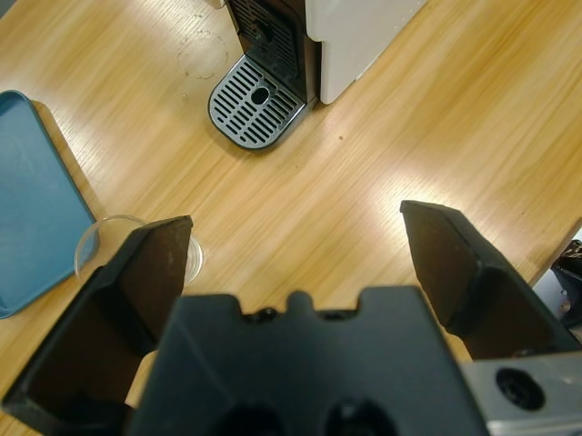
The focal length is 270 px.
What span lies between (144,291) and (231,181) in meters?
0.23

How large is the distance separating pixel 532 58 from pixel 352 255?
0.940 feet

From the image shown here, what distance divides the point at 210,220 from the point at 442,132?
0.860 ft

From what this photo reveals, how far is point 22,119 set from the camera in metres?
0.31

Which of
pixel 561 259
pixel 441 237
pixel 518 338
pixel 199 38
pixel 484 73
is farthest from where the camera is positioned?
pixel 199 38

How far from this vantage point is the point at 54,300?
0.30 metres

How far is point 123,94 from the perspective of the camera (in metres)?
0.31

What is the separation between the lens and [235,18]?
0.22 metres

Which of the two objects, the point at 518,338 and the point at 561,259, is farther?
the point at 561,259

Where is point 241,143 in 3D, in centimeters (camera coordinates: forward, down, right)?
(26.8, -9.1, -5.5)

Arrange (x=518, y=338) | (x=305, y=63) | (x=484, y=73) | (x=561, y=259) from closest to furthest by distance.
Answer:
(x=518, y=338), (x=305, y=63), (x=561, y=259), (x=484, y=73)

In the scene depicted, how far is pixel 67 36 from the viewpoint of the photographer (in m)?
0.31

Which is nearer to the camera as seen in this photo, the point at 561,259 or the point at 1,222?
the point at 561,259

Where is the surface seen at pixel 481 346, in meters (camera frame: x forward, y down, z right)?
(0.080, 0.033, 0.055)

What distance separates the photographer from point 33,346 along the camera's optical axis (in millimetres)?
295

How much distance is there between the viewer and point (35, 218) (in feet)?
0.99

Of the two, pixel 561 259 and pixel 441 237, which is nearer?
pixel 441 237

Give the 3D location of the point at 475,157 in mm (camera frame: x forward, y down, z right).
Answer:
(278, -81, 184)

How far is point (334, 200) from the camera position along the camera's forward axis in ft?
0.93

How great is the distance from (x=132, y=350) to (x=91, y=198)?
0.967ft

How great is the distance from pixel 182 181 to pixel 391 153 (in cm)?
22.7

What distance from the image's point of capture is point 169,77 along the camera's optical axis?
304 millimetres

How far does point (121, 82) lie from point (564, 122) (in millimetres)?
486
